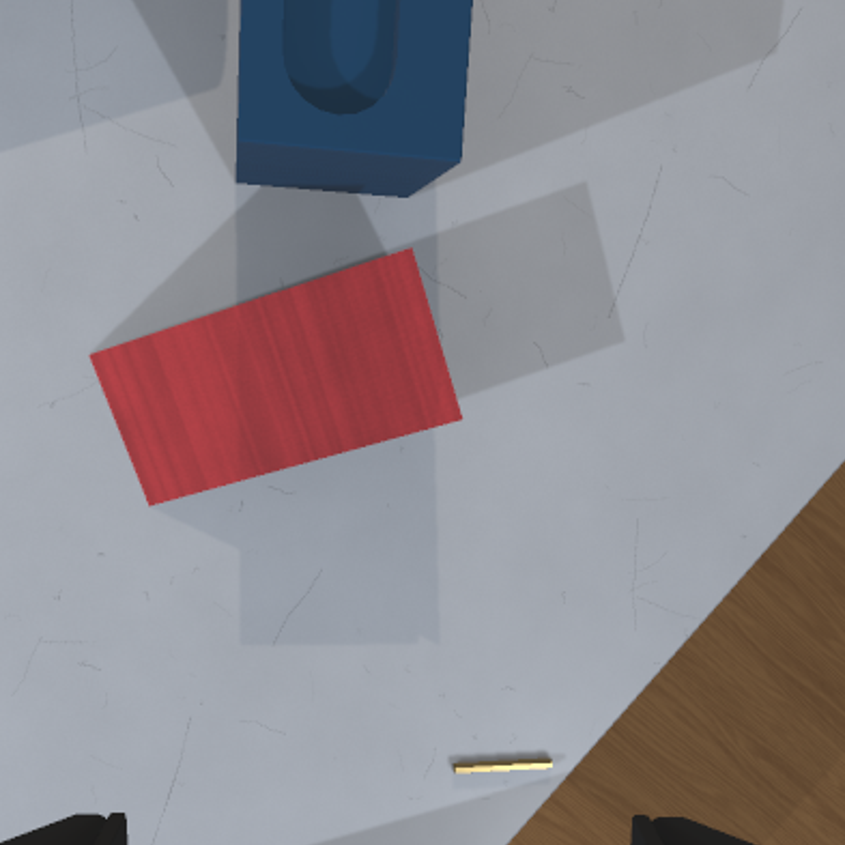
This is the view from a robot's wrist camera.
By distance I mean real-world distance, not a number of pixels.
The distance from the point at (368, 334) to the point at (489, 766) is 14.8 cm.
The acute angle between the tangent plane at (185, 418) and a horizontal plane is 20 deg.
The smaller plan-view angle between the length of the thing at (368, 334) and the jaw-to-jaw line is 18 deg.
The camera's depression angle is 76 deg.
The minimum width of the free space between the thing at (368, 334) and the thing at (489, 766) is 11.3 cm.
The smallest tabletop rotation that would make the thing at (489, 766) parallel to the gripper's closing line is 2 deg.
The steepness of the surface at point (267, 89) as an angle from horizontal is 0 deg.
